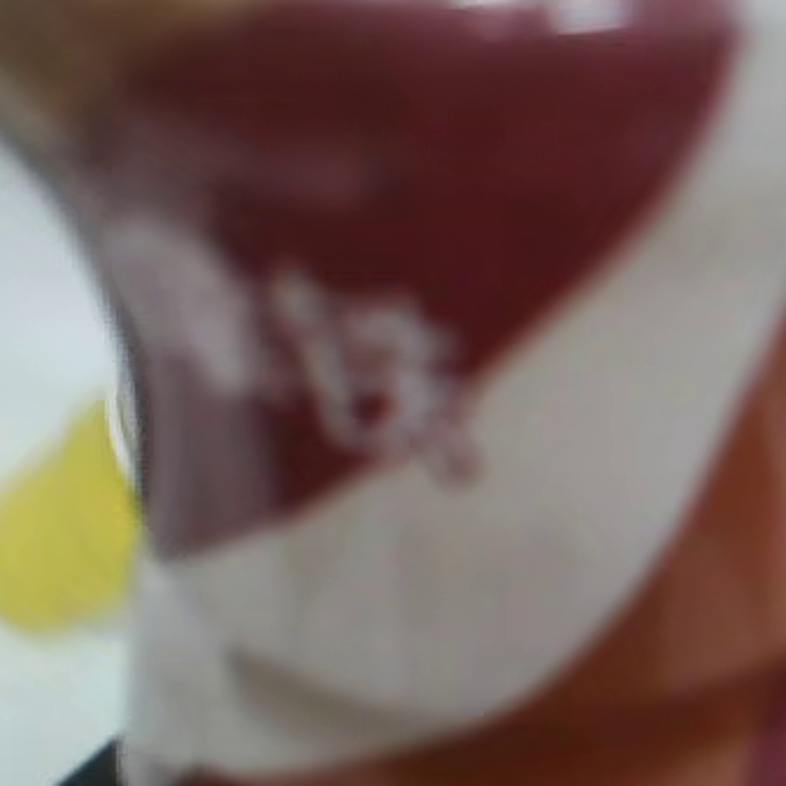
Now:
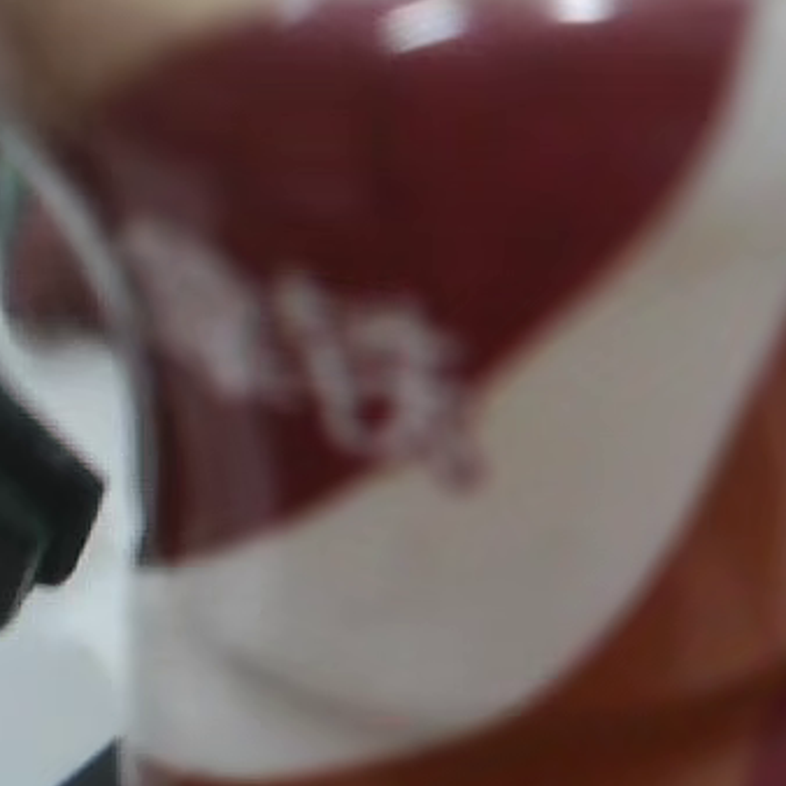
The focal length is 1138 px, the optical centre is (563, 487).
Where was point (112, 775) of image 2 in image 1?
on the gripper
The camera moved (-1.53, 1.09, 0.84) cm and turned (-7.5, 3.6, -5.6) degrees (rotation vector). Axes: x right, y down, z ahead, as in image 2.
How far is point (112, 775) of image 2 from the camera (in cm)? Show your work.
In image 1: it moves with the camera, so can't triangulate
Depth ≈ 9.2 cm
